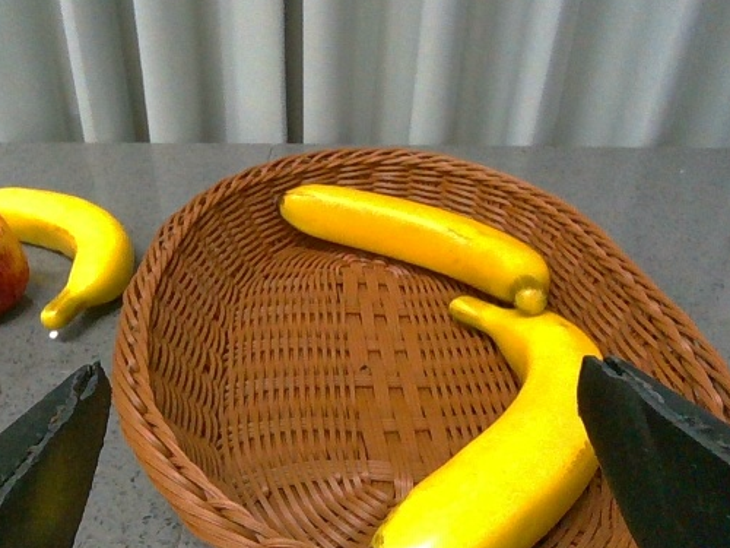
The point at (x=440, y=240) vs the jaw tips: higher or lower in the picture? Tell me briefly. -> In the picture, the point at (x=440, y=240) appears higher than the jaw tips.
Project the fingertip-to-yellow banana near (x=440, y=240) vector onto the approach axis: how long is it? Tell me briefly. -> About 24.7cm, forward only.
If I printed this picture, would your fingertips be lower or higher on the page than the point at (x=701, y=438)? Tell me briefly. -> In the picture, the fingertips appear higher than the point at (x=701, y=438).
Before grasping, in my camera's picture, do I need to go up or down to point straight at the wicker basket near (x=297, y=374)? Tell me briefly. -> Down, in the camera frame.
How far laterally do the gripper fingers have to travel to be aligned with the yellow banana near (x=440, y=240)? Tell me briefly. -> Estimate: 9.4cm to the right.
